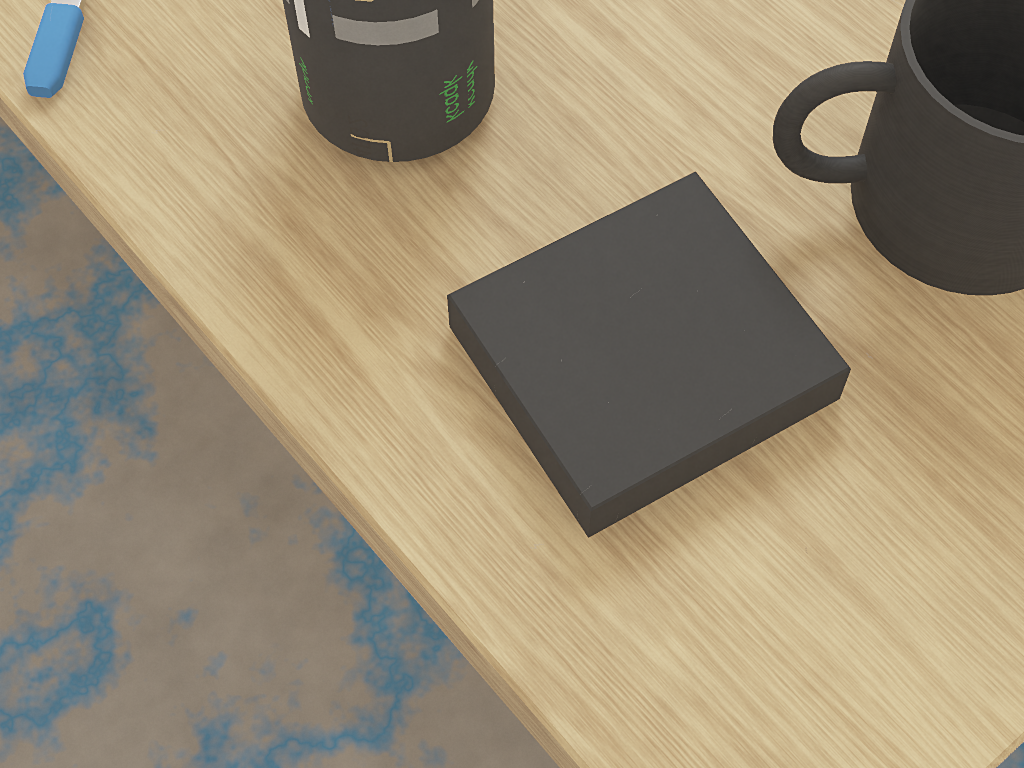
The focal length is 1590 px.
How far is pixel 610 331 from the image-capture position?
21.51 inches

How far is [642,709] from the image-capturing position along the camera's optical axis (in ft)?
1.665

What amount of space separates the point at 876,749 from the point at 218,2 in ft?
1.272

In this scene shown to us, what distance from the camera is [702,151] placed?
2.006 feet

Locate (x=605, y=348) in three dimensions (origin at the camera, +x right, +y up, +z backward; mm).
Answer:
(32, 12, -543)

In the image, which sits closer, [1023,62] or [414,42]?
[414,42]

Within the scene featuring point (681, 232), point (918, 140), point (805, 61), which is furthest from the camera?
point (805, 61)

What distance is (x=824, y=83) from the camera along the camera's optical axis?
1.746 feet

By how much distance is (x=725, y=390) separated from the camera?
53.5 cm

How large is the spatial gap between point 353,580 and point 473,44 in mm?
695

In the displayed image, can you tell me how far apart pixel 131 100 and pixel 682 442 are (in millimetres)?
263

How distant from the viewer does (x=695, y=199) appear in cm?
57.2

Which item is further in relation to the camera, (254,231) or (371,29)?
(254,231)

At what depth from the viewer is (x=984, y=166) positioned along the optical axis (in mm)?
517

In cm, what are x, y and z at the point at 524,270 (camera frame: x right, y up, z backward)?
(0.4, 4.0, -55.8)

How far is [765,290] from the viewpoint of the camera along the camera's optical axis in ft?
1.817

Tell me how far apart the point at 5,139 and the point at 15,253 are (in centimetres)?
12.2

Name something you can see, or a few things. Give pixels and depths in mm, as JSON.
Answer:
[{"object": "box", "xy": [645, 351], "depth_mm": 543}, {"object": "plug", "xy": [53, 47], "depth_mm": 625}]
